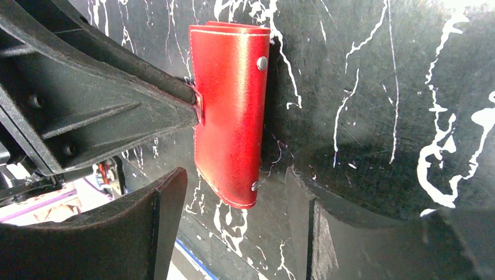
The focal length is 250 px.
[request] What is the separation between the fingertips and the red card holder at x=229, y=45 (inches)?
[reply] 2.8 inches.
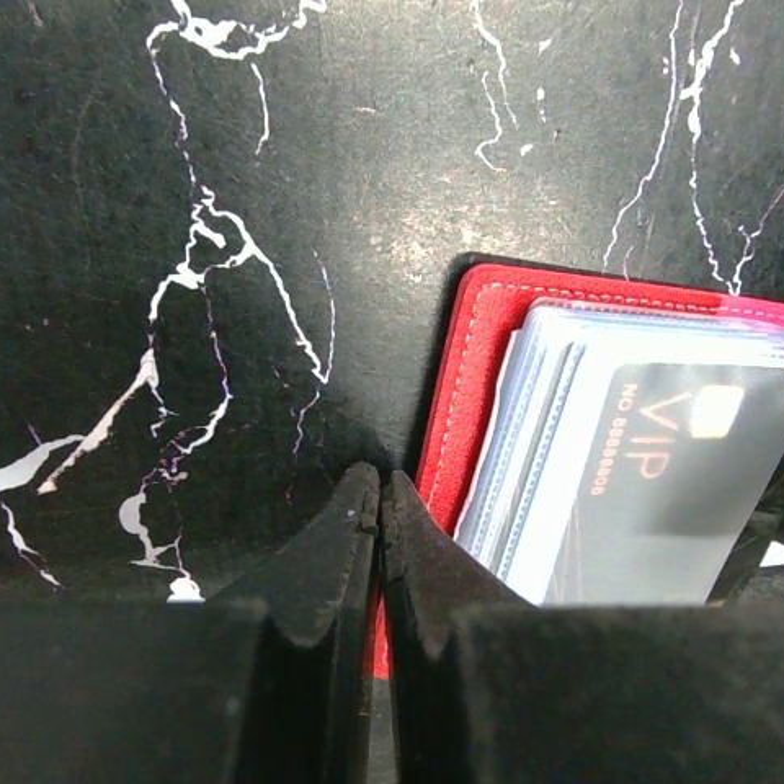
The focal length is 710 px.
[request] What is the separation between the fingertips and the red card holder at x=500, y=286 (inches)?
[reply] 1.9 inches.
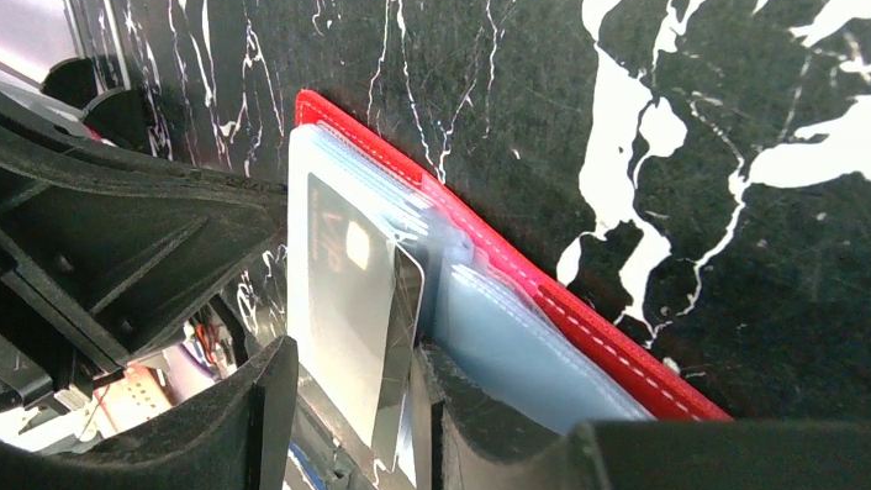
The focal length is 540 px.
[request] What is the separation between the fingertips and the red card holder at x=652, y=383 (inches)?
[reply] 3.1 inches.
